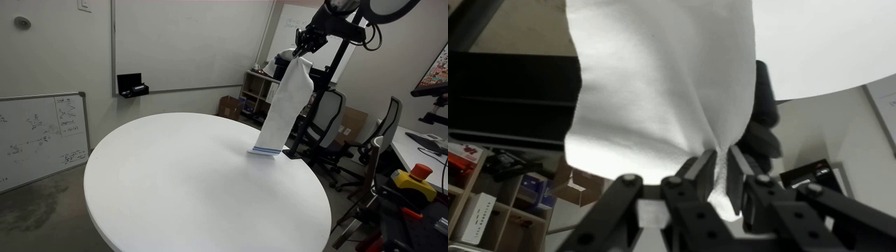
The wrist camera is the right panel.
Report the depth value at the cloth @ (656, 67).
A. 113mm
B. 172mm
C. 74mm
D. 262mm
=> B
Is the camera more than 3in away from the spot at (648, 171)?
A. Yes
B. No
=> A
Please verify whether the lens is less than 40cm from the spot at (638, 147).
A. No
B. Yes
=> B
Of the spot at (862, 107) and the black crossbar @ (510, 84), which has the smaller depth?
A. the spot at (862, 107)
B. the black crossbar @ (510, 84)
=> B
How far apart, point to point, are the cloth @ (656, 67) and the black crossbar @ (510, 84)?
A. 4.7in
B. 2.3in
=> A
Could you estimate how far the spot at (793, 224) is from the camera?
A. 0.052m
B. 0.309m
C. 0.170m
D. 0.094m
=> D
